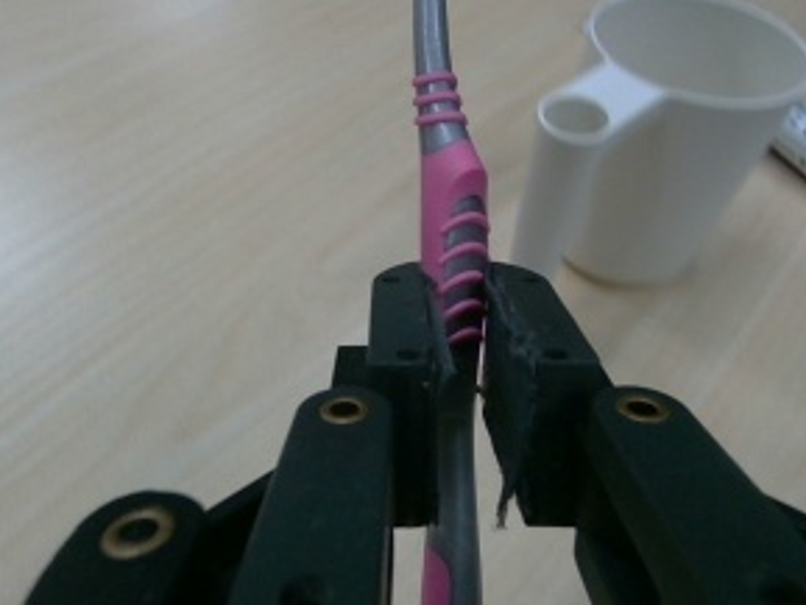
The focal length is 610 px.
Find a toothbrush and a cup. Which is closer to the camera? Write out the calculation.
Toothbrush: pixel (453, 221), depth ~ 10.3 cm
Cup: pixel (659, 124), depth ~ 19.2 cm
Comparison: 10.3 < 19.2
Closer: toothbrush
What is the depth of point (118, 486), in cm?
20.1
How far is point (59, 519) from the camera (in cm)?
19.4
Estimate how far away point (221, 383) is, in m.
0.226
